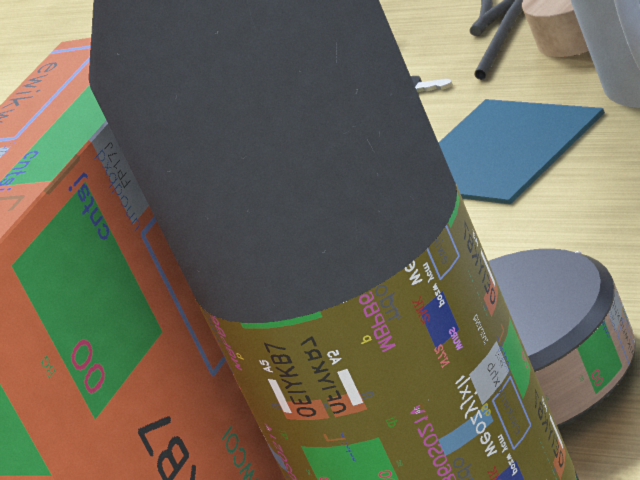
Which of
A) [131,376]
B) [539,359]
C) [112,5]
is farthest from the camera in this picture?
[539,359]

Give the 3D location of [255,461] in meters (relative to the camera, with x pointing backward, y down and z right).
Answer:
(-0.707, 0.073, -0.021)

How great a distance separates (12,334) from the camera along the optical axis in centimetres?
61.4

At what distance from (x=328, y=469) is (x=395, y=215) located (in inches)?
3.49

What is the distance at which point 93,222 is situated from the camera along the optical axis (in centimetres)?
64.7

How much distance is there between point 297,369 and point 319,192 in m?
0.061

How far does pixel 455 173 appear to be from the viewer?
100.3 cm

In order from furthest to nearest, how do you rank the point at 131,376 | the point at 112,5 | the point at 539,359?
1. the point at 539,359
2. the point at 131,376
3. the point at 112,5

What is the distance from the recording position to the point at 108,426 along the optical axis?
2.122 ft

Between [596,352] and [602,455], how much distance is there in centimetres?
4.0

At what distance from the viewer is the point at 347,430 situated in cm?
65.3

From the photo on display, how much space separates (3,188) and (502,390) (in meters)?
0.165

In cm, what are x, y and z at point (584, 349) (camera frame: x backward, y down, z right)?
(-79.6, 4.0, 9.7)

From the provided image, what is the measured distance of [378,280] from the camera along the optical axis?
63.0cm

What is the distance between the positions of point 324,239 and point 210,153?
0.042 metres

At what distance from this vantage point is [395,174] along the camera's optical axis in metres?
0.625

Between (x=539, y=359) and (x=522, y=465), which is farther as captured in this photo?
(x=539, y=359)

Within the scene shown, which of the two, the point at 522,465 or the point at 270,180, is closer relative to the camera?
the point at 270,180

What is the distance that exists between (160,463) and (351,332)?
7.9 cm

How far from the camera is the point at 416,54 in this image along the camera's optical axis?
1.136m

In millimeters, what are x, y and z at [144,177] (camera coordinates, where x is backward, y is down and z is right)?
(-630, -18, -51)

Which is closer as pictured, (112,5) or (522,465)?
(112,5)

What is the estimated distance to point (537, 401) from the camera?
0.688 metres
